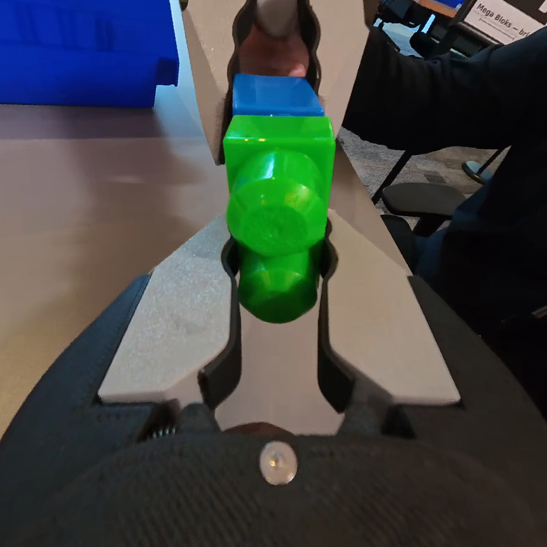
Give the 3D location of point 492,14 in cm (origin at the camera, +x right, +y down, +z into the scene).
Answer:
(52.5, -62.3, 68.5)

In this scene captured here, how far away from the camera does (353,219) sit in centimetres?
29.1

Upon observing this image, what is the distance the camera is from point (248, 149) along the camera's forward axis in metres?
0.09

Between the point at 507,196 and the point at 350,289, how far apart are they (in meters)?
0.37

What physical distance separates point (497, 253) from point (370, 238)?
0.18 m

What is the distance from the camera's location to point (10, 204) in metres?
0.20

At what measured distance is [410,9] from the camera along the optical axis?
1.63 metres

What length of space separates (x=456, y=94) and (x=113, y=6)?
1.146ft

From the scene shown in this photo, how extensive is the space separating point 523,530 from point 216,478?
43 mm

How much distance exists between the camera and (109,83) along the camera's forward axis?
25.7 cm

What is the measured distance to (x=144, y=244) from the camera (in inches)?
8.38

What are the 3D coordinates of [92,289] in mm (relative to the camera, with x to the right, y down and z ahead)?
(-103, 7, 187)

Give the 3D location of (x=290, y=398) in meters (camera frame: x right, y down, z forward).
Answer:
(0.010, 0.067, 0.187)

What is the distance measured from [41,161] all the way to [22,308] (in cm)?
11.7

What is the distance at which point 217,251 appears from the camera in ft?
0.34

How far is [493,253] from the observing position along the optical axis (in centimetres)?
36.2

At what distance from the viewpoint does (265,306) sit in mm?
99

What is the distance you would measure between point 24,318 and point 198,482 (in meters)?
0.17
